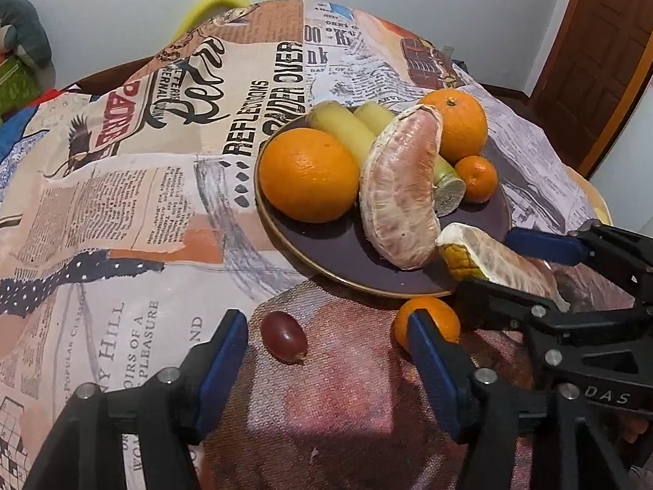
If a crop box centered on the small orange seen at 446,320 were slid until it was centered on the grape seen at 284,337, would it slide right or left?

left

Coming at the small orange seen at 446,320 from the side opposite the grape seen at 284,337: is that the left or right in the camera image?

right

